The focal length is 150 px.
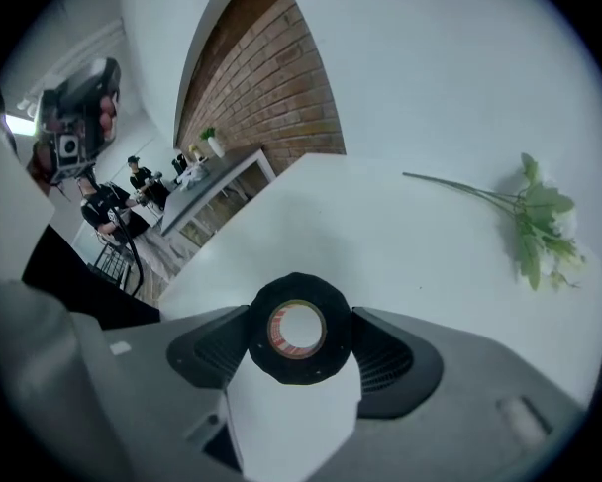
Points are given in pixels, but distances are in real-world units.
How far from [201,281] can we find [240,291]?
0.425 feet

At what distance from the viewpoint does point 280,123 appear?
2.058 feet

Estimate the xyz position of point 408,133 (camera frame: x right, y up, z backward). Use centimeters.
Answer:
(20.1, 20.1, -20.4)

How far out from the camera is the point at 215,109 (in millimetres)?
815

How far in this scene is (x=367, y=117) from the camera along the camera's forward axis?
0.23 meters

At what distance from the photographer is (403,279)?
16.4cm

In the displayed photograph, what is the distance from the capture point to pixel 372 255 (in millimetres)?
197

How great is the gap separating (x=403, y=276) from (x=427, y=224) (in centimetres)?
9.6

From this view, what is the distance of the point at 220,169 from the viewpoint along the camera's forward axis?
0.89m

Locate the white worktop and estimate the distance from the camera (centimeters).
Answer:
(403, 252), 18.1 centimeters

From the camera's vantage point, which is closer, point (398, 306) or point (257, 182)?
point (398, 306)

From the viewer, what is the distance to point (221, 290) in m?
0.26

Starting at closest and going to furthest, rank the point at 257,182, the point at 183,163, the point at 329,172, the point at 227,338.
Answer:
the point at 227,338, the point at 329,172, the point at 257,182, the point at 183,163

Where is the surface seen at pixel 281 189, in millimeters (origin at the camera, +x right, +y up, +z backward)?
(-51, 136, -379)

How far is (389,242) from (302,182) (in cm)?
25.5

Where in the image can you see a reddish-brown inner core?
(277,336)

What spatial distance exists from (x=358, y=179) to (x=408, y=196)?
110 mm

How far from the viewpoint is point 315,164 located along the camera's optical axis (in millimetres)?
390

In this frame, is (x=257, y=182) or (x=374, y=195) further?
(x=257, y=182)
